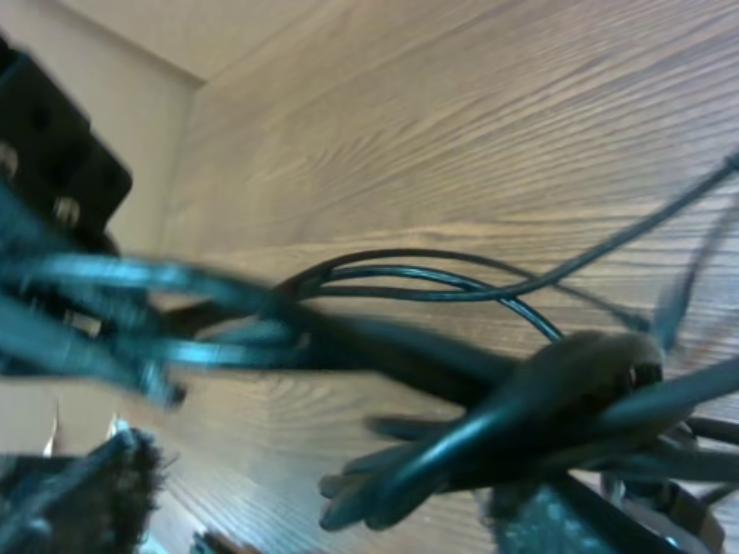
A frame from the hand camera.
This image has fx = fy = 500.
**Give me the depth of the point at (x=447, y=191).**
Its depth is about 46.3 cm.

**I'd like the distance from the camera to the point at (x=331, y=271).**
Depth: 55.3 cm.

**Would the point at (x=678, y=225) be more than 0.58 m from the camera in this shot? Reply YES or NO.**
NO

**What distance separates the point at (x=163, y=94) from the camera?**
Roughly 96.9 cm from the viewpoint.

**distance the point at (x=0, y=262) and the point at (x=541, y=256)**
It's about 35.6 cm.

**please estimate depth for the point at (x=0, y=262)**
Its depth is about 8.2 cm.

